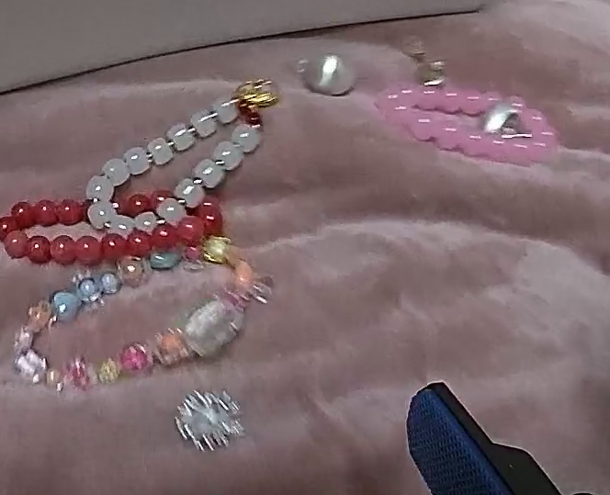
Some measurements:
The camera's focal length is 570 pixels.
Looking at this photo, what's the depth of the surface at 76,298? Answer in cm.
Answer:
18.6 cm
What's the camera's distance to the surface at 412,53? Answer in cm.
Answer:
26.7 cm
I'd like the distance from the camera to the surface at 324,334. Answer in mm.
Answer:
192 mm
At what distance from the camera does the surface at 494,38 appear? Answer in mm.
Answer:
276 mm
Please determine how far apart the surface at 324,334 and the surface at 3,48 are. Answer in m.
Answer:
0.174 m
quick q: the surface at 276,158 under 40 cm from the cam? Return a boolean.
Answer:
True
